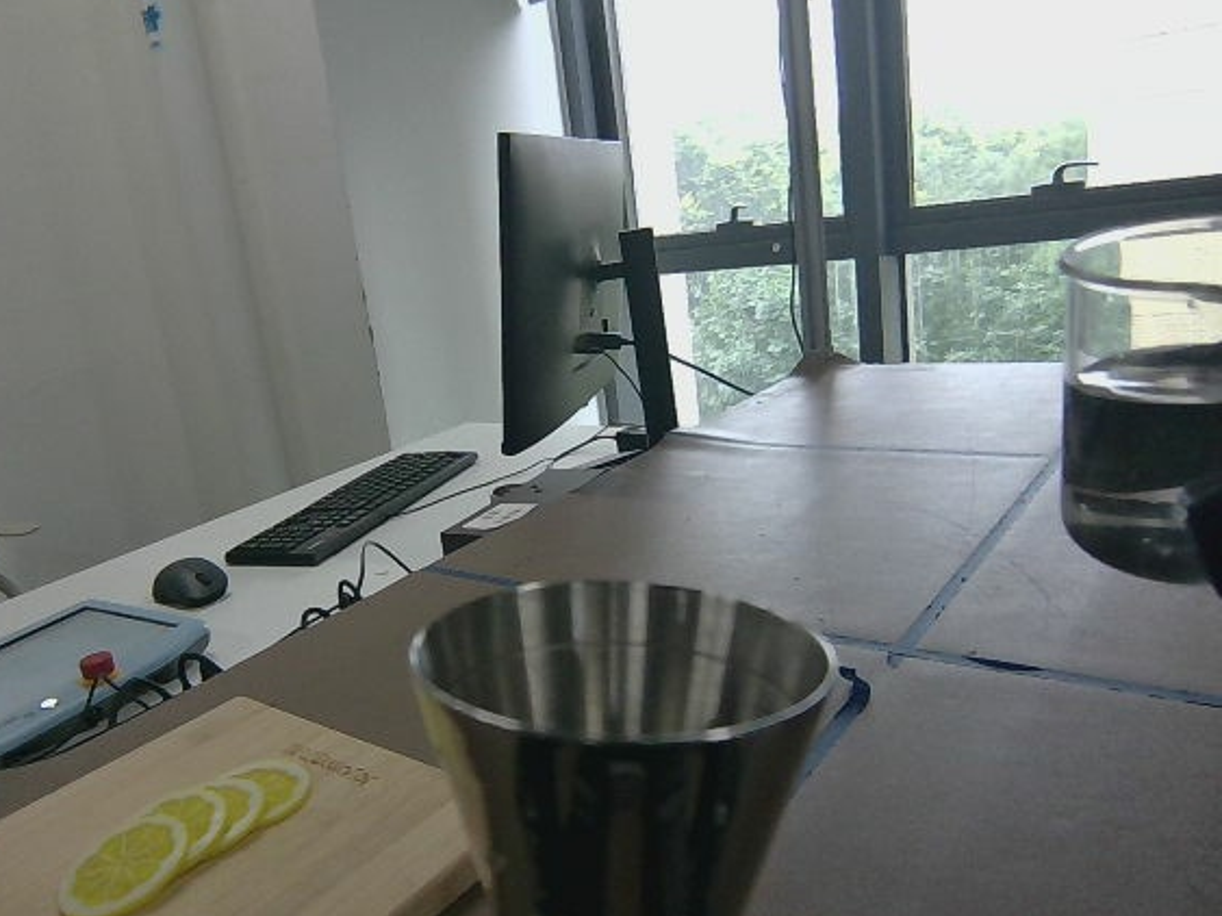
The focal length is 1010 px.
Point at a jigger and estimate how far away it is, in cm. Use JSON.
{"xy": [626, 762], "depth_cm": 9.8}
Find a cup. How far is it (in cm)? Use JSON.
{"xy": [1144, 415], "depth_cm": 16.6}
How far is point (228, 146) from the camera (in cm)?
244.0
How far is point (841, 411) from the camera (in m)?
1.160
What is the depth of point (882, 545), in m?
0.752
